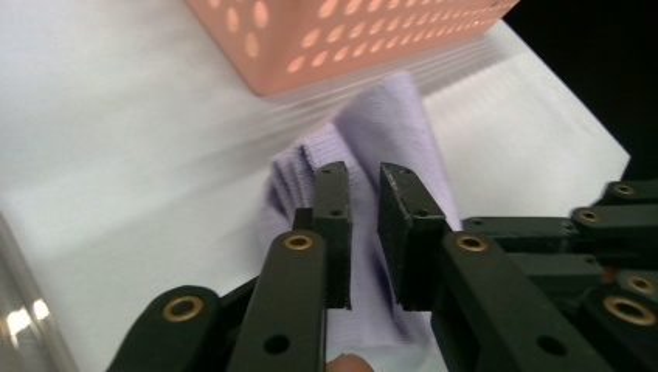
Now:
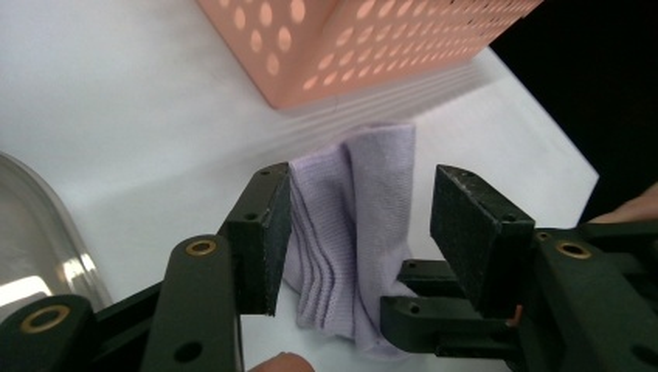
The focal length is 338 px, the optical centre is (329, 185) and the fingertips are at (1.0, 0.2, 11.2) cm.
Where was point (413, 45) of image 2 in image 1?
[414, 18]
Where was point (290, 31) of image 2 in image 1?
[267, 7]
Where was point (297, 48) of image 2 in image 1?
[275, 25]
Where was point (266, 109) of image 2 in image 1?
[249, 97]
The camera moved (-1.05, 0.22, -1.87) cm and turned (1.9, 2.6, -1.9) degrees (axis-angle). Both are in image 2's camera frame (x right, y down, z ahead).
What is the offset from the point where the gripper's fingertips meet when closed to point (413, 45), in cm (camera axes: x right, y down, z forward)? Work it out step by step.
In image 1: (414, 18)
Lens distortion: small
Without the rotation = (414, 18) rotated by (-1.9, -2.6, 1.9) degrees = (402, 36)
Disparity in x = 402 - 413 = -11 px
Pixels from centre = 402 - 329 = 73 px
Depth = (focal length * move right - pixels from centre * move ahead) / disparity = (338 * (-1.05) - 73 * (-1.87)) / (-11) = (-354.9 - (-136.51)) / (-11) = -218.39 / (-11) = 19.9 cm
Right of the camera = (x - centre x) * depth / focal length = (413 - 329) * 19.9 / 338 = 4.9 cm
Down from the camera = (y - centre y) * depth / focal length = (45 - 185) * 19.9 / 338 = -8.2 cm
Offset = (right, down, depth) - fingertips = (4.9, -8.2, 19.9) - (1.0, 0.2, 11.2) = (3.9, -8.4, 8.7) cm
Between the fingers? no
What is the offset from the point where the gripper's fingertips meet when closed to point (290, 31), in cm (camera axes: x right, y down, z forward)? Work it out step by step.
In image 1: (267, 7)
Lens distortion: small
Without the rotation = (267, 7) rotated by (-1.9, -2.6, 1.9) degrees = (258, 17)
Disparity in x = 258 - 290 = -32 px
Pixels from centre = 258 - 329 = -71 px
Depth = (focal length * move right - pixels from centre * move ahead) / disparity = (338 * (-1.05) - (-71) * (-1.87)) / (-32) = (-354.9 - 132.77) / (-32) = -487.67 / (-32) = 15.2 cm
Right of the camera = (x - centre x) * depth / focal length = (290 - 329) * 15.2 / 338 = -1.8 cm
Down from the camera = (y - centre y) * depth / focal length = (31 - 185) * 15.2 / 338 = -6.9 cm
Offset = (right, down, depth) - fingertips = (-1.8, -6.9, 15.2) - (1.0, 0.2, 11.2) = (-2.8, -7.1, 4.0) cm
Between the fingers? no
